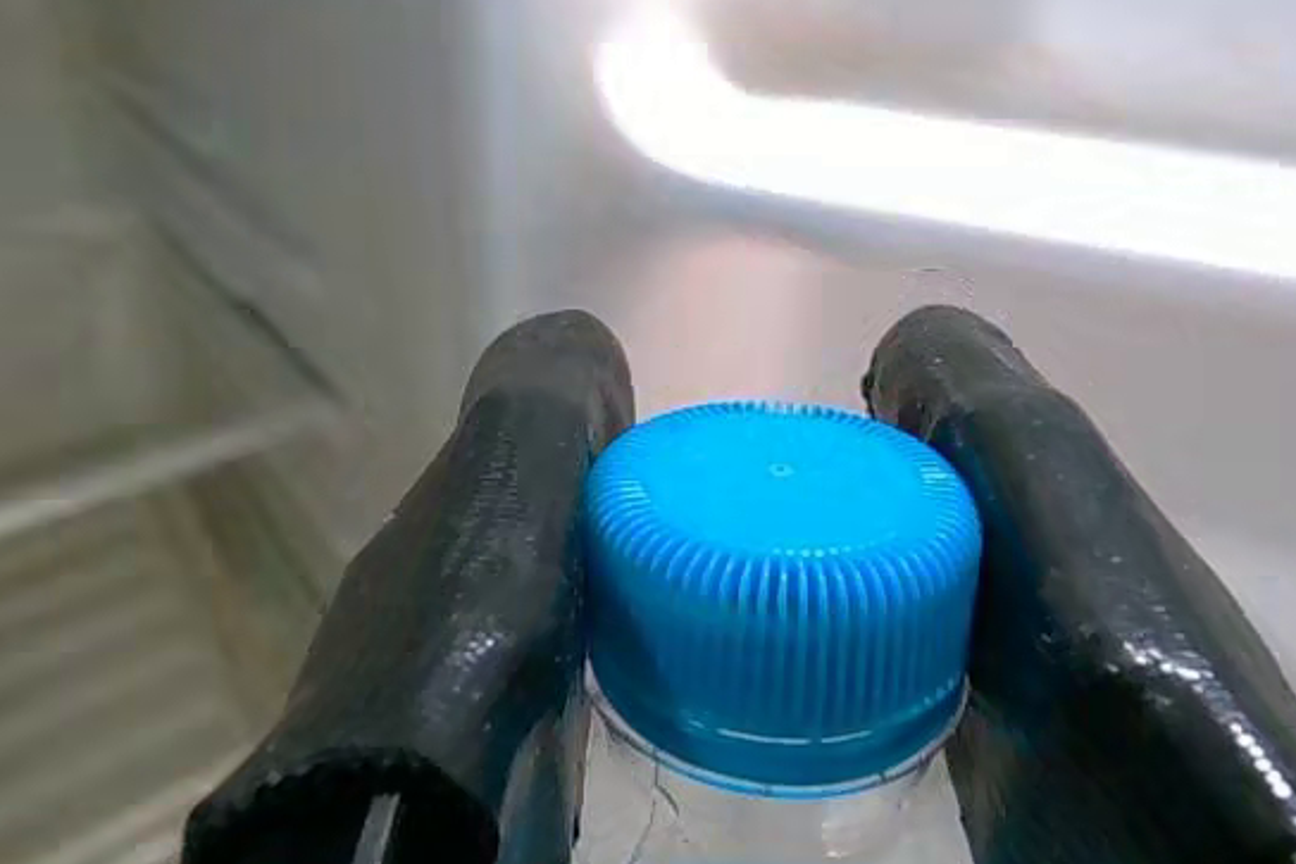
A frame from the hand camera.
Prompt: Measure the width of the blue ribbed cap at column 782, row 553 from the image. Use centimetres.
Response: 2.6 cm

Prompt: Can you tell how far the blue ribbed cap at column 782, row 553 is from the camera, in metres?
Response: 0.063 m

